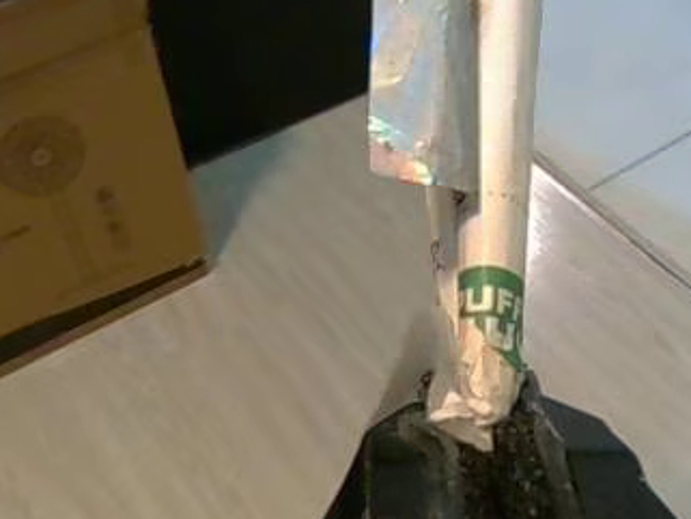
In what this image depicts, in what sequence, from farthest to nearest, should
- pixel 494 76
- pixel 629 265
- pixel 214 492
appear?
1. pixel 629 265
2. pixel 214 492
3. pixel 494 76

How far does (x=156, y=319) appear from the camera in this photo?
97.9 centimetres

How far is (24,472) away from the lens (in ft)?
2.834

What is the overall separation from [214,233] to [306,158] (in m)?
0.167

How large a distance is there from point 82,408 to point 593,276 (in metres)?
0.580

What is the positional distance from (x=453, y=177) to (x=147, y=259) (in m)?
0.891

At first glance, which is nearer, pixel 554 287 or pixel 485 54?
pixel 485 54

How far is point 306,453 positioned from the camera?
0.860 meters

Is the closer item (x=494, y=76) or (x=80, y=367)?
(x=494, y=76)

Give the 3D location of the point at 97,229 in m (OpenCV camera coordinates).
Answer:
(-0.247, -0.029, 0.890)

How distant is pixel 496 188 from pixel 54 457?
0.863m

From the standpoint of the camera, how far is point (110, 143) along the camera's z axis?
83.8 centimetres

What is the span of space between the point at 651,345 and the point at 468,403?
0.907 metres

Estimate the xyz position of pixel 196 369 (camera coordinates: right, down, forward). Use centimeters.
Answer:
(-15.9, 11.8, 93.3)

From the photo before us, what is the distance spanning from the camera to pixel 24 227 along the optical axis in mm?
840

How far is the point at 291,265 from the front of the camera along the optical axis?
40.27 inches

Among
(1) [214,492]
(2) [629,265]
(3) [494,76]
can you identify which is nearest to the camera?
(3) [494,76]

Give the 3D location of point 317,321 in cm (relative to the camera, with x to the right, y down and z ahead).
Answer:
(-3.1, 7.0, 96.7)

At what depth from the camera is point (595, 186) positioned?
43.16 inches

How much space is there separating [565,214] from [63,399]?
2.020 ft

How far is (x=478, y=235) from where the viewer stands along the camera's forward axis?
92 millimetres

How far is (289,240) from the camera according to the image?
1.049 meters

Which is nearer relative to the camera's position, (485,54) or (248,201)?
(485,54)
